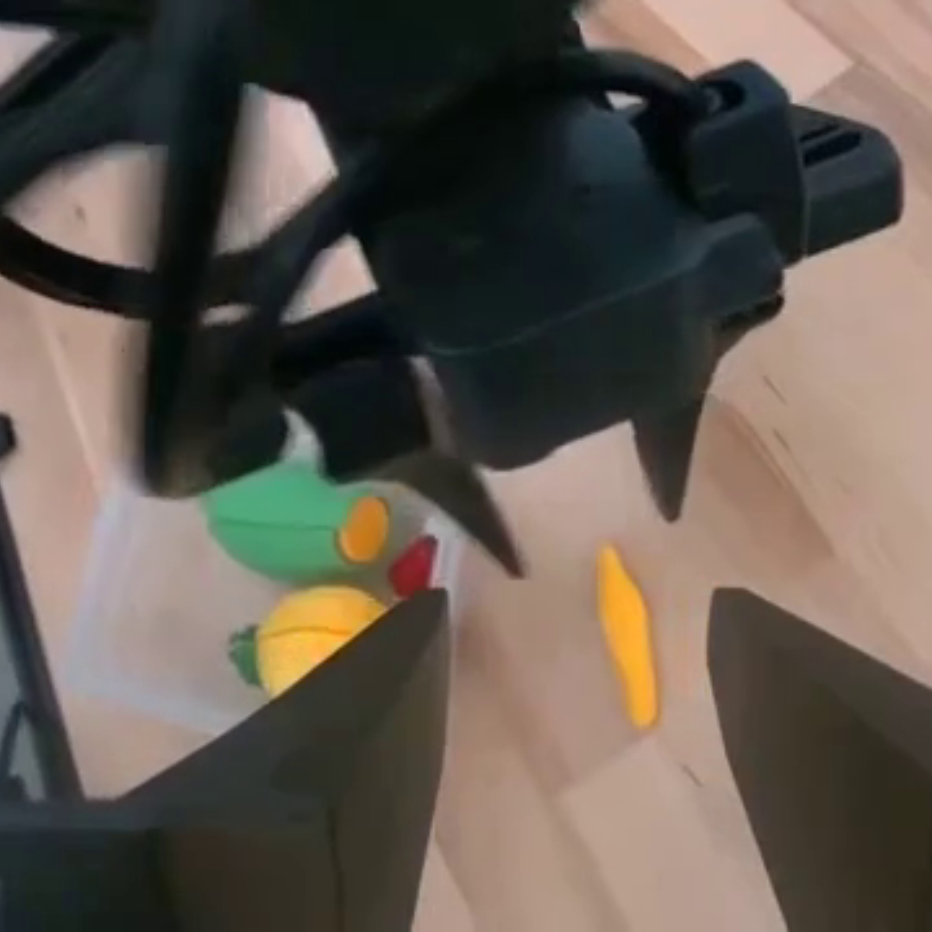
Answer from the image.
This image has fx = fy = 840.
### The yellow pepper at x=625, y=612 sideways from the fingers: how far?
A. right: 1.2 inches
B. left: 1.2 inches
A.

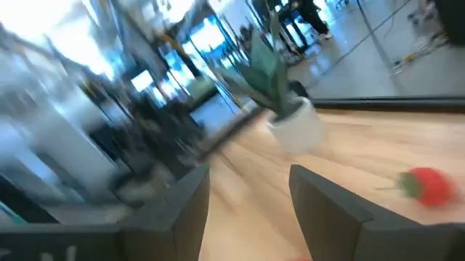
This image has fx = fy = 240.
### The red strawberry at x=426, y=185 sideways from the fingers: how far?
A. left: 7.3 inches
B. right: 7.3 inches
B.

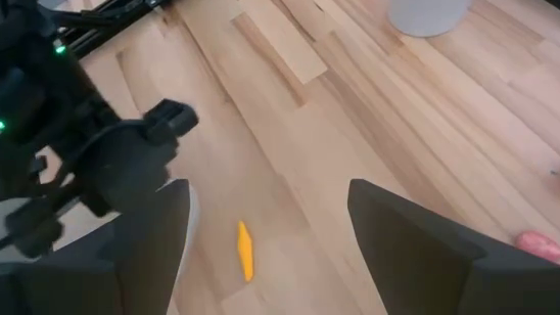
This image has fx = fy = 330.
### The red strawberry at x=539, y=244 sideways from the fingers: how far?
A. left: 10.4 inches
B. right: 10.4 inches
B.

